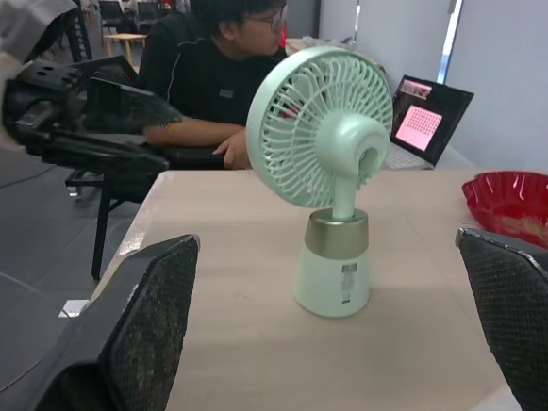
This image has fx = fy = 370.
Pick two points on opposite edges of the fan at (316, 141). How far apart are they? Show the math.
True span ≈ 24.1 cm
Endpoints: (296, 299), (329, 47)
Apparent span = √((329 − 296)² + (299 − 47)²) = 254 px
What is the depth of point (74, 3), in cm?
23.2
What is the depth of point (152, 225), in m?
0.50
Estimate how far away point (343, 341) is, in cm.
34.3
